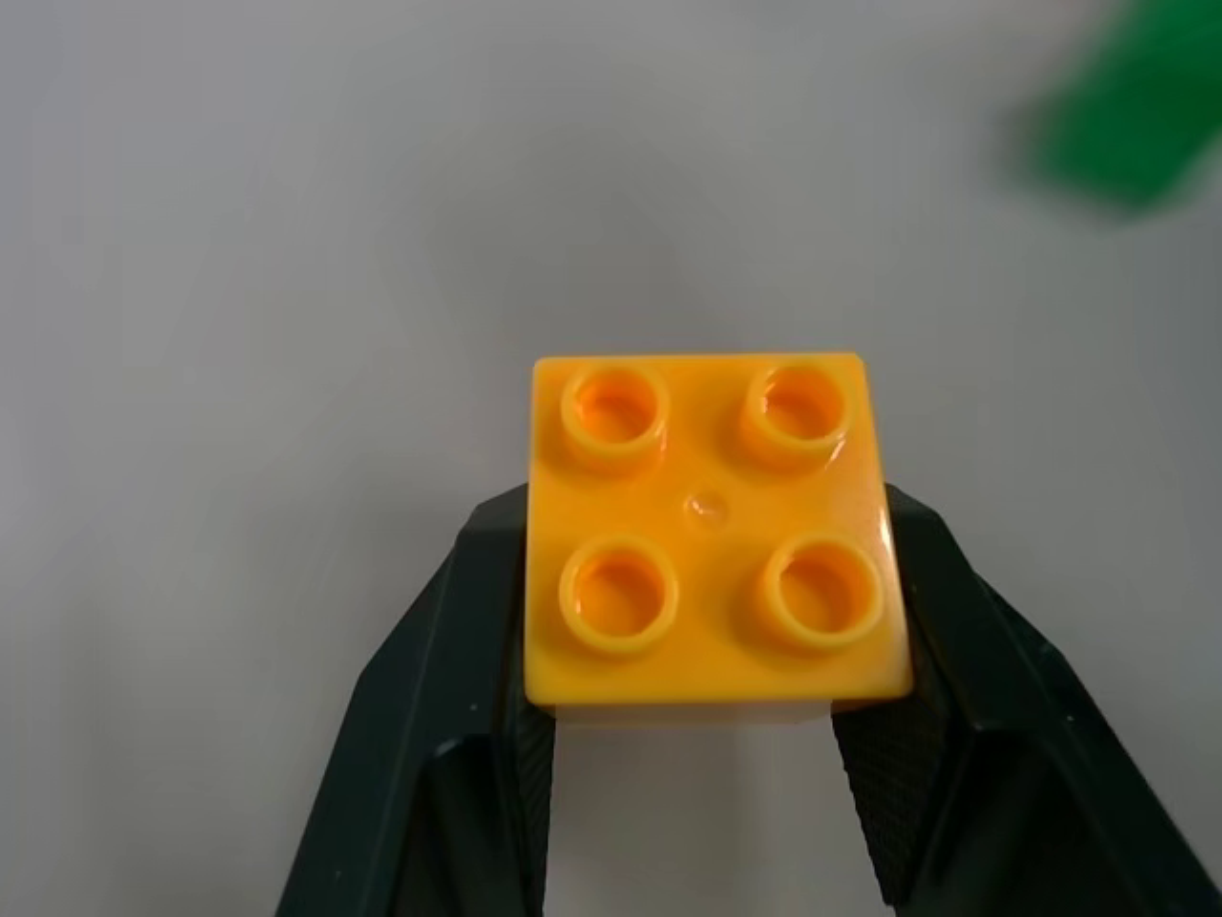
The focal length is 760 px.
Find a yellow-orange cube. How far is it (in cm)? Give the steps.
Location: (709, 532)
Endpoints: (527, 536), (888, 522)
Apparent size = sqrt((888 - 527)^2 + (536 - 522)^2) = 361 px
Actual size: about 3.4 cm
Depth = focal length * actual size / apparent size = 760 * 3.4 / 361 = 7.2 cm
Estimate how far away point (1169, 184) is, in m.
0.155
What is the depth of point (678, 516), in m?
0.071
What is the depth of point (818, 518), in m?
0.071
